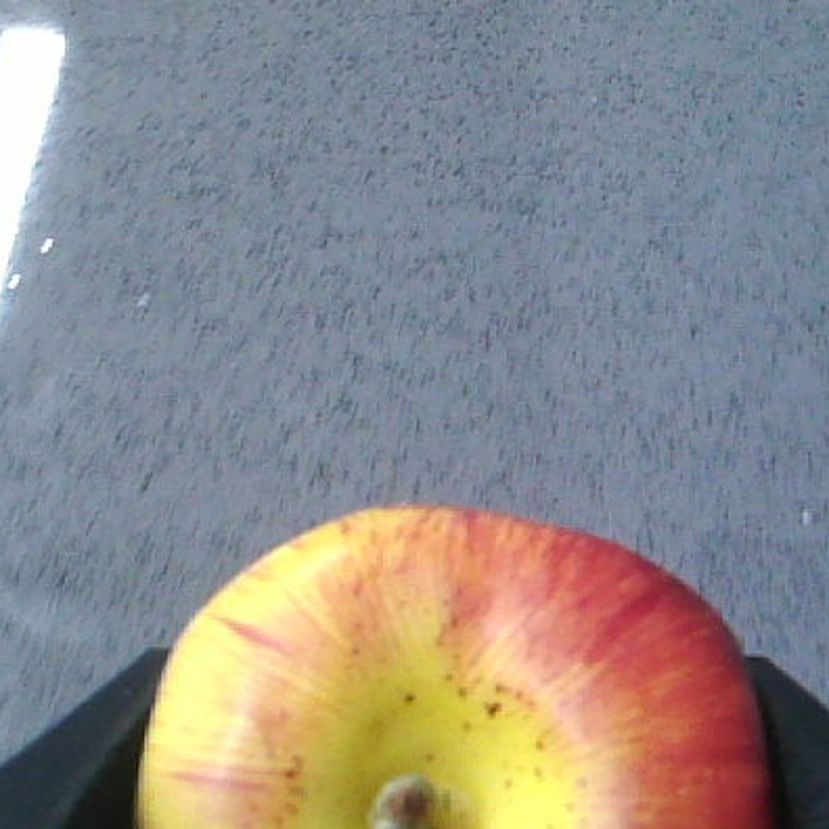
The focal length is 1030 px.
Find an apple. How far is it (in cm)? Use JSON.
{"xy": [455, 765], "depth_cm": 9.1}
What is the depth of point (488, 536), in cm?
10.2
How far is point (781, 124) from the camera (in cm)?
51.9
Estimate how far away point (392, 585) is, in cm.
9.7
